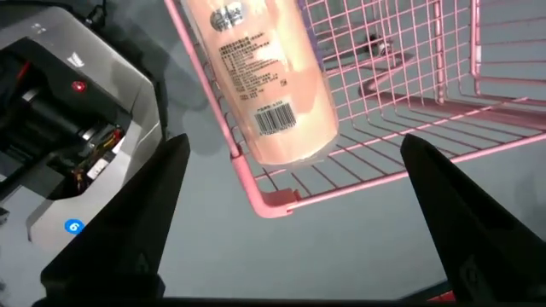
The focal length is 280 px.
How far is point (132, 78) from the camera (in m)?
0.643
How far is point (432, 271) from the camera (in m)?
1.364
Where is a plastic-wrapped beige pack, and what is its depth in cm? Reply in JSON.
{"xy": [251, 32], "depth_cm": 19.7}
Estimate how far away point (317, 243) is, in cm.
113.0
